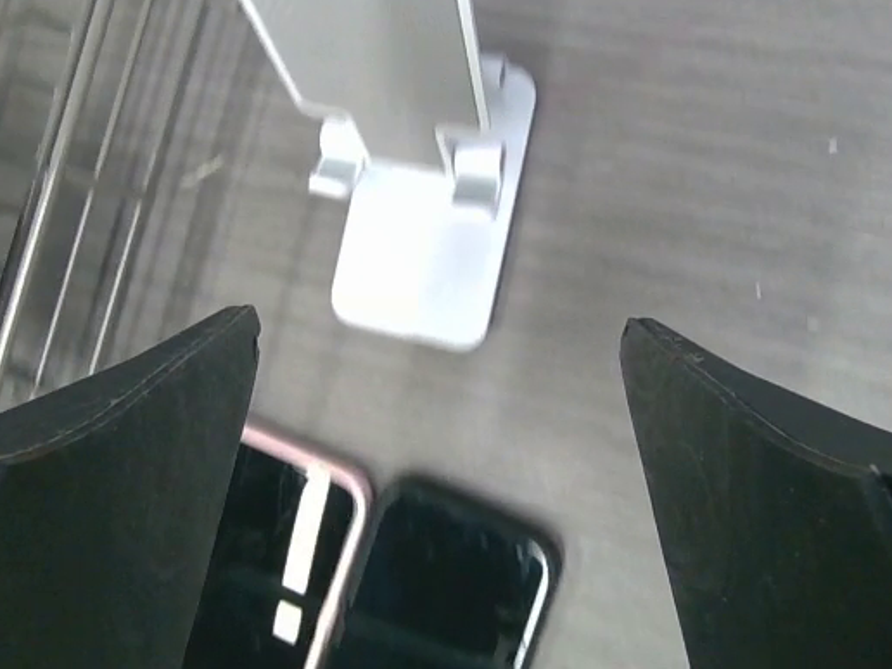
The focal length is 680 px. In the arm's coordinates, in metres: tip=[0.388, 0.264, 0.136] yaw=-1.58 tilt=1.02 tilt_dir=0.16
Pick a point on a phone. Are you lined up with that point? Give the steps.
Phone: at (455, 578)
Going straight down, the gripper lands at: (522, 337)
Error right in the image ≈ -0.024 m
Error up in the image ≈ -0.089 m
Image right, in the arm's axes = (cos(yaw), sin(yaw)) = (cos(-1.58), sin(-1.58)) = (-0.009, -1.000)
Image up, in the arm's axes = (-sin(yaw), cos(yaw)) = (1.000, -0.009)
Move = error right * image right + error up * image up = -0.024 * (-0.009, -1.000) + (-0.089) * (1.000, -0.009) = (-0.089, 0.025) m
New position = tip + move = (0.388, 0.264) + (-0.089, 0.025) = (0.299, 0.289) m
Distance to move = sqrt((-0.089)^2 + 0.025^2) = 0.092 m
Lined up (within 0.02 m)? 0.092 >= 0.02, so no
